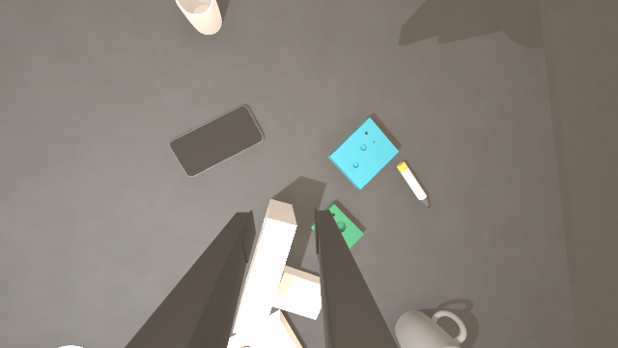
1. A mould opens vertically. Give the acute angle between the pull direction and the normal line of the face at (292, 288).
0 degrees
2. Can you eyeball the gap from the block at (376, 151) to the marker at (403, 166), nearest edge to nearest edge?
2.5 cm
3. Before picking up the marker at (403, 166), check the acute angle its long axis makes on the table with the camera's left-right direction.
53 degrees
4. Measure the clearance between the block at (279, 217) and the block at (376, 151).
10.6 cm
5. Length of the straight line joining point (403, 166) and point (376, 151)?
6.4 cm
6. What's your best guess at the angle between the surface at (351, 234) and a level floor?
0 degrees
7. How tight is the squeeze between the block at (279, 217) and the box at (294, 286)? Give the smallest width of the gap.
1.3 cm
